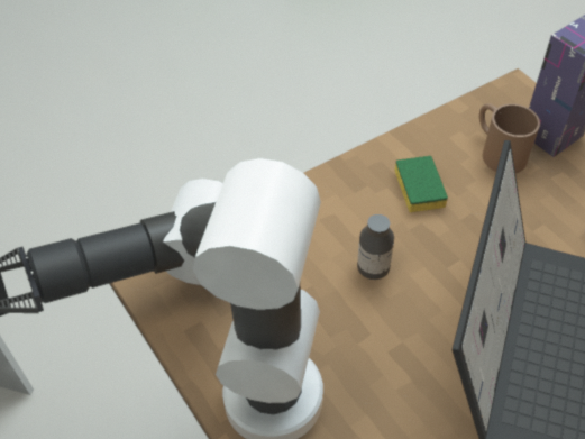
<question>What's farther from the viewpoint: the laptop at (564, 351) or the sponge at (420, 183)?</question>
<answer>It would be the sponge.</answer>
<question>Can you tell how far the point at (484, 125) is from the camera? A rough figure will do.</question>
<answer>Approximately 48 inches.</answer>
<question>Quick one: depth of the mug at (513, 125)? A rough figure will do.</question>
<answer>Maybe 47 inches.</answer>
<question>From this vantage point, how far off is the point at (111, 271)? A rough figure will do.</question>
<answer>That's 36 inches.</answer>
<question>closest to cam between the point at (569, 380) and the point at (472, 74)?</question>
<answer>Going with the point at (569, 380).</answer>
